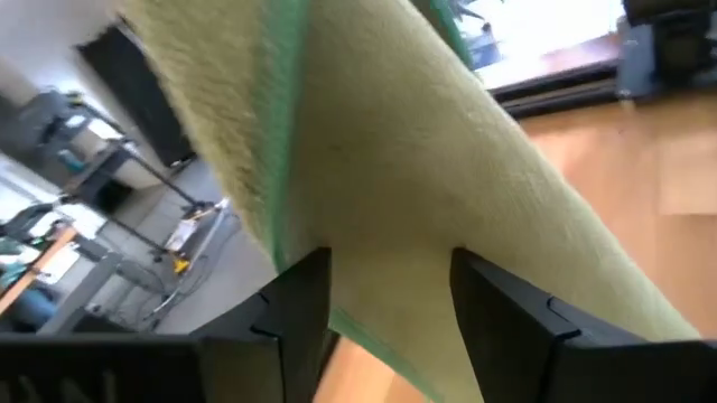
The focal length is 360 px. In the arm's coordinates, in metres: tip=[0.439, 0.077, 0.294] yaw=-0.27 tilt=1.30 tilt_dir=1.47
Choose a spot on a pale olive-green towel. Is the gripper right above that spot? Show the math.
Pale olive-green towel: pixel (372, 158)
Spot straight below the gripper: (400, 274)
Offset right in the picture ≈ 0.010 m (measured parallel to the ground, though from here the point appears left of the landing spot)
Offset up in the picture ≈ 0.014 m
Picture right, in the arm's axes = (cos(yaw), sin(yaw)) = (cos(-0.27), sin(-0.27)) = (0.964, -0.267)
Picture up, in the arm's axes = (-sin(yaw), cos(yaw)) = (0.267, 0.964)
Move = offset right × picture right + offset up × picture up = 0.010 × (0.964, -0.267) + 0.014 × (0.267, 0.964) = (0.013, 0.011) m
New position = tip + move = (0.439, 0.077) + (0.013, 0.011) = (0.452, 0.088) m
Length of the move = √(0.013² + 0.011²) = 0.017 m
Lined up (within 0.02 m)? 0.017 < 0.02, so yes
